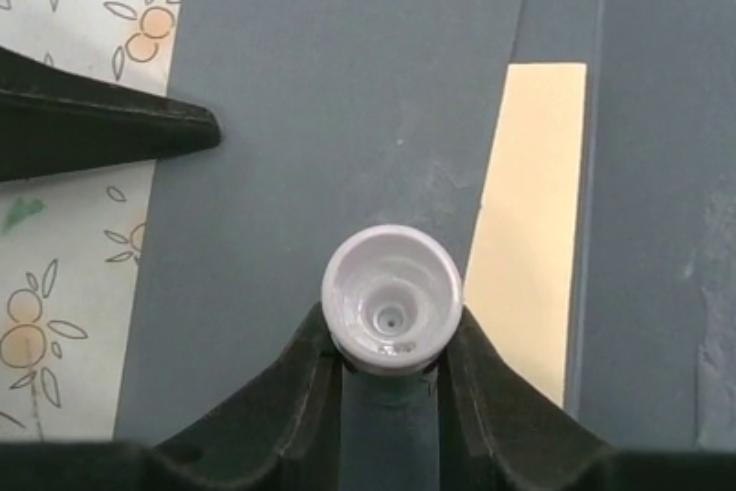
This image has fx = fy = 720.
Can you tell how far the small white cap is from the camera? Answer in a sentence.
It's roughly 102 millimetres from the lens.
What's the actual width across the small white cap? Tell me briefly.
Roughly 19 millimetres.
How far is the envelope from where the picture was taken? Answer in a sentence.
The envelope sits about 186 millimetres away.
